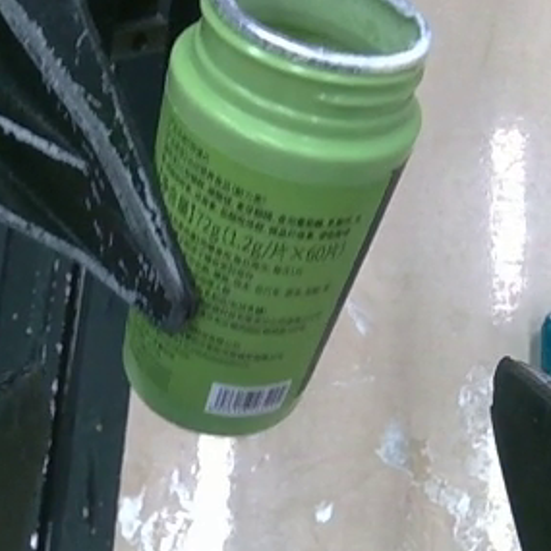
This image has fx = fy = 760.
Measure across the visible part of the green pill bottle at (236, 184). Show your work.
Real span ≈ 4.5 cm
Endpoints: (157, 150), (368, 243)
Span in pixels = √((368 − 157)² + (243 − 150)²) = 231 px
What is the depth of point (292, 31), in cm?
15.3
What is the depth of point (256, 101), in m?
0.126
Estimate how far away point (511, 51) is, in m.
0.423
